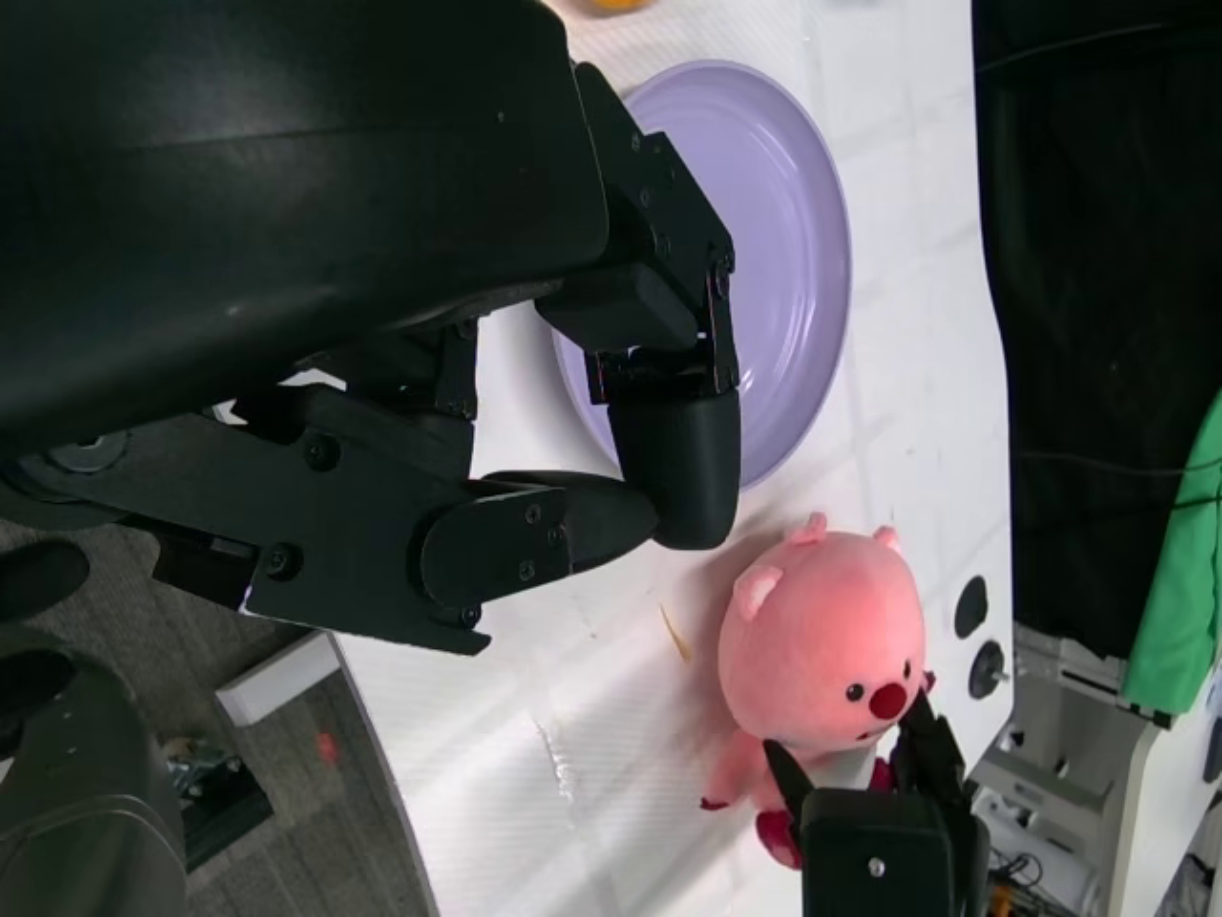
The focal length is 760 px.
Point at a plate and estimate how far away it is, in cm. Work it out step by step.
Location: (753, 148)
Edge pixels: (708, 61), (816, 416)
Size in the image = √((816 − 708)² + (416 − 61)²) = 371 px
Real size ≈ 18.9 cm
Depth = focal length × real size / size in the image = 760 × 18.9 / 371 = 38.7 cm
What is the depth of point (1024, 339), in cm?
87.6
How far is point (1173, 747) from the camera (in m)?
1.14
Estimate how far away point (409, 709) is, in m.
0.32
